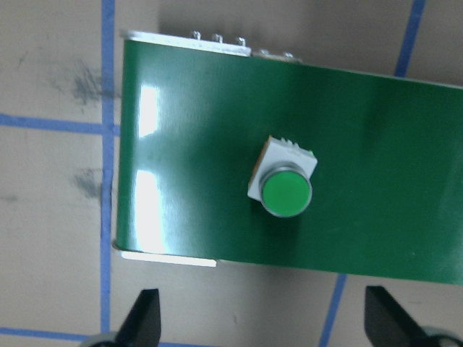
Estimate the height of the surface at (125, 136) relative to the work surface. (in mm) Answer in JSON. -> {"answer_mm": 70}
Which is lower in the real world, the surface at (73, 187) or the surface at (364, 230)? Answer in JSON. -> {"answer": "surface at (73, 187)"}
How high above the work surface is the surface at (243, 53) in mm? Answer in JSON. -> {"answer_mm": 71}
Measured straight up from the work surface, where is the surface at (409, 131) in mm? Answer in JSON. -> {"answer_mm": 71}
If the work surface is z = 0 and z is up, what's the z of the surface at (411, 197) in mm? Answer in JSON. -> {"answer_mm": 72}
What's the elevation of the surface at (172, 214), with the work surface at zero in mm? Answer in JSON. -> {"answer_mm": 72}
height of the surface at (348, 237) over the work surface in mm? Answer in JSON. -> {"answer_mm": 73}
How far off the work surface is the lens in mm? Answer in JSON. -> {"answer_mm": 291}
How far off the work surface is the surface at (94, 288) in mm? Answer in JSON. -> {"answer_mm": 0}
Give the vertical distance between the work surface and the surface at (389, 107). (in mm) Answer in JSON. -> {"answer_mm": 71}
